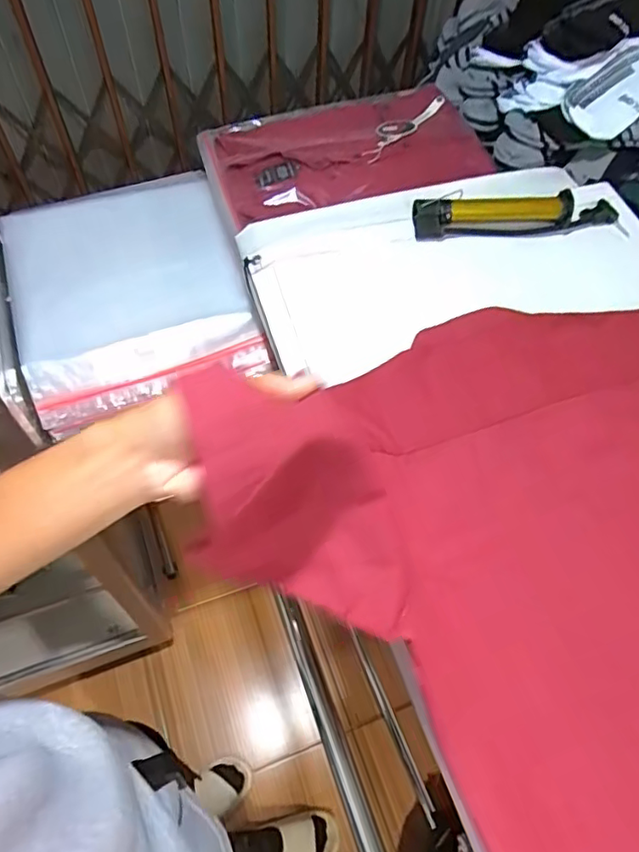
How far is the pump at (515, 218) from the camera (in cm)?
69.1
